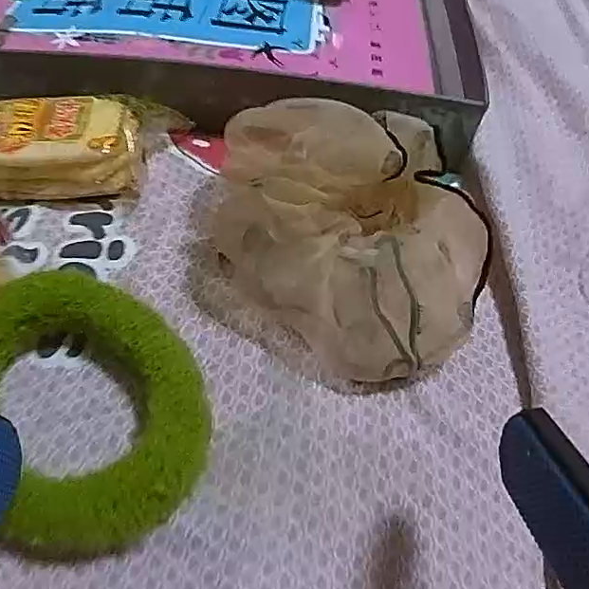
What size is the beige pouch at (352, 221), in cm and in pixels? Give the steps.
True span ≈ 7.5 cm
Edges: (333, 374), (367, 113)
Span in pixels = √((367 - 333)² + (374 - 113)²) = 263 px
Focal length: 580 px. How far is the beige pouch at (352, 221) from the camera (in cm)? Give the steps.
Depth = focal length × true span / span in pixels = 580 × 7.5 / 263 = 16.5 cm
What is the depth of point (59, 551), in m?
0.124
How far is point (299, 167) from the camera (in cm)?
16.2
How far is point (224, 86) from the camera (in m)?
0.219
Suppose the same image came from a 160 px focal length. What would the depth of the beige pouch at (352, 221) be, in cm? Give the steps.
Depth = focal length × true span / span in pixels = 160 × 7.5 / 263 = 4.6 cm
